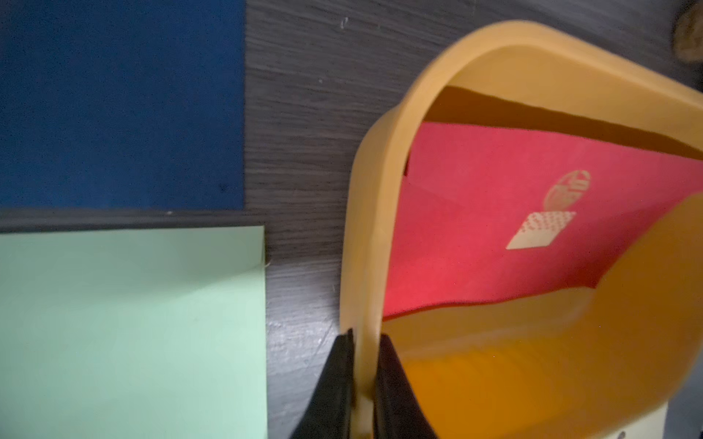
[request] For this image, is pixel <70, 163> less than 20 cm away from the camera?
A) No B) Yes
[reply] B)
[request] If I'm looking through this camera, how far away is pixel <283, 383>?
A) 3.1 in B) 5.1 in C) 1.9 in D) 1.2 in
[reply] B)
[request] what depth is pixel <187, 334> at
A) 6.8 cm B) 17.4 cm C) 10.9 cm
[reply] C)
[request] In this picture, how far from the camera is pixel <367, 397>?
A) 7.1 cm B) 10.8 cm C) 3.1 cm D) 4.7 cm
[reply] A)
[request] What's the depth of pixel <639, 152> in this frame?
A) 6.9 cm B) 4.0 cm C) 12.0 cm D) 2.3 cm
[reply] C)
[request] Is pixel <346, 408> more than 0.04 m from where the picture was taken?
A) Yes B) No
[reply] A)
